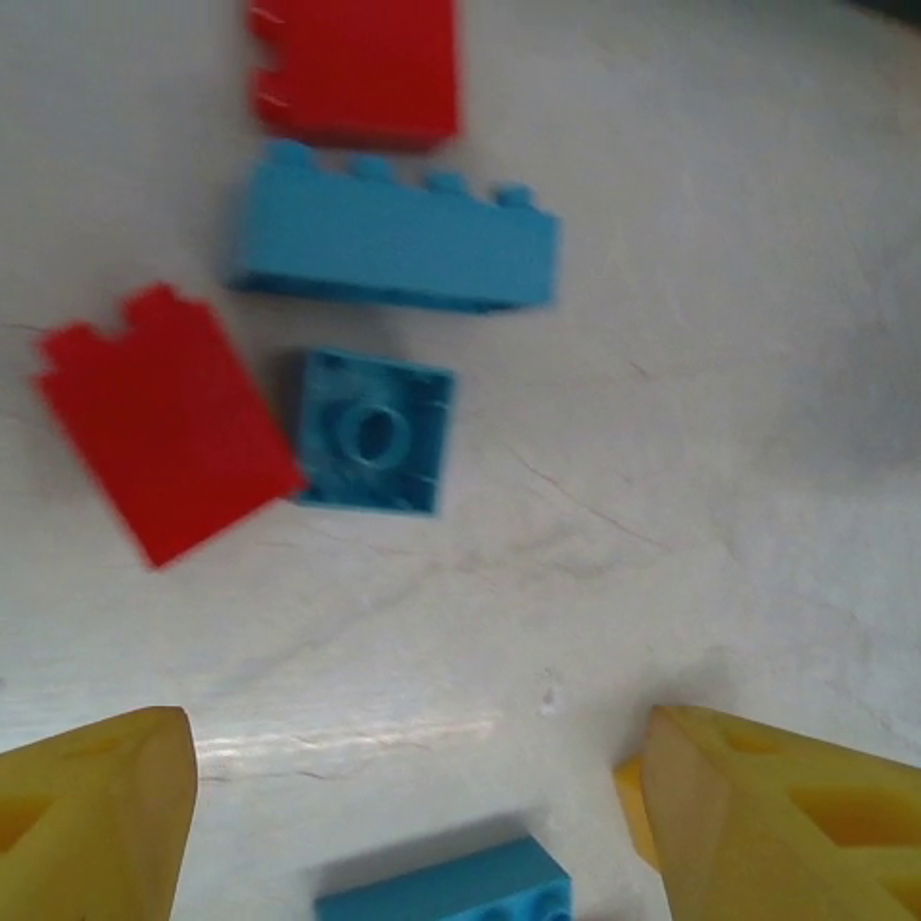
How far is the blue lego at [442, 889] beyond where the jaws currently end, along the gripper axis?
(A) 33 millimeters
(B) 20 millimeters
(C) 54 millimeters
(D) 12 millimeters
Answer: C
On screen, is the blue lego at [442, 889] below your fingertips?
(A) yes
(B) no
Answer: A
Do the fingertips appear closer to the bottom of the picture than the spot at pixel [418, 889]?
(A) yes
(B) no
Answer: B
